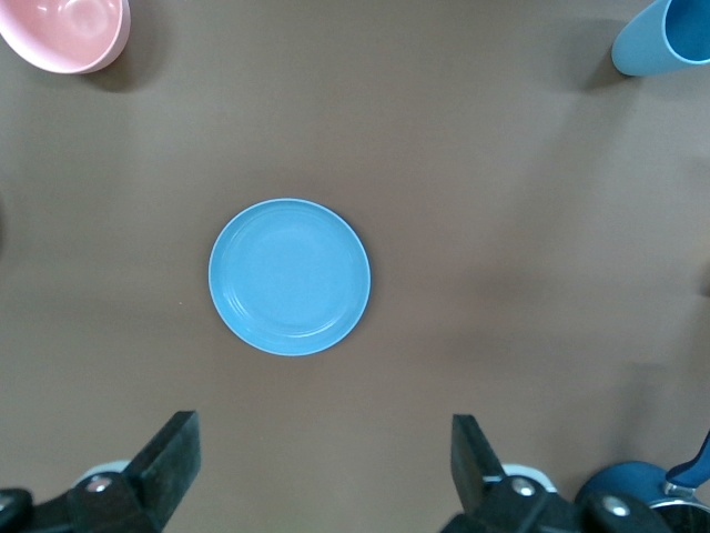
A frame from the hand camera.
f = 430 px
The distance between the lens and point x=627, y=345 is 56.5 cm.
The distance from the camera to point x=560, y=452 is 59.9 cm.
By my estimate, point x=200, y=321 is 56.3 cm from the camera.
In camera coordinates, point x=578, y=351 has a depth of 56.7 cm.
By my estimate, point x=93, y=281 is 55.2 cm from the camera.
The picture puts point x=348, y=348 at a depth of 56.8 cm.
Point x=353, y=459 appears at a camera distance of 60.4 cm.
